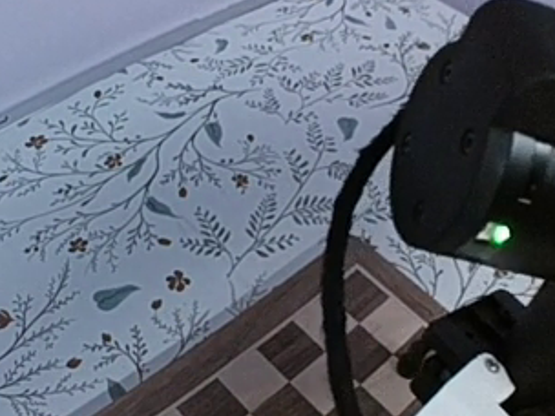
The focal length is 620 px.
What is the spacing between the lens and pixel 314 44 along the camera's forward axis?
63.4cm

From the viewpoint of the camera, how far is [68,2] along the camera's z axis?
1.781 feet

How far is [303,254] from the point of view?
452mm

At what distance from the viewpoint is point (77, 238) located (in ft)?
1.457

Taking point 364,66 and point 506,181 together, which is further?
point 364,66

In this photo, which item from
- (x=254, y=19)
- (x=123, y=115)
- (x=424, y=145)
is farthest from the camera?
(x=254, y=19)

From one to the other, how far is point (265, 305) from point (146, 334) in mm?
81

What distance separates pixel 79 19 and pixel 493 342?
19.29 inches

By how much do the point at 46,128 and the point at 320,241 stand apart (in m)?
0.260

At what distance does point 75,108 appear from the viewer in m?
0.541

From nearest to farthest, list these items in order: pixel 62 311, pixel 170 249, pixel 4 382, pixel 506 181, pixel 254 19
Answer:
pixel 506 181 → pixel 4 382 → pixel 62 311 → pixel 170 249 → pixel 254 19

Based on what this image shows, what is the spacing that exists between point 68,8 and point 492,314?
1.557 ft

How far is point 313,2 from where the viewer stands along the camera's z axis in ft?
2.273

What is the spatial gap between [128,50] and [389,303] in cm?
38.4

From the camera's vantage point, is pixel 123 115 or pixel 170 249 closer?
pixel 170 249

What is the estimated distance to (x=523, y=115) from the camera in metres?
0.135

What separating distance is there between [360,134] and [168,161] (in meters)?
0.169

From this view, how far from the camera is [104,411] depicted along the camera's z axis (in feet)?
1.098

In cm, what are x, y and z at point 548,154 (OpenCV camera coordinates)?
(6.5, -1.3, 14.0)

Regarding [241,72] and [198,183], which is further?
[241,72]

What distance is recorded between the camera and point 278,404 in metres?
0.348

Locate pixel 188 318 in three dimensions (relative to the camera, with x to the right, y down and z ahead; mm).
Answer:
(-59, 74, 409)

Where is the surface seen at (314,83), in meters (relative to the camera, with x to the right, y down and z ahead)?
(0.037, -0.119, 0.589)
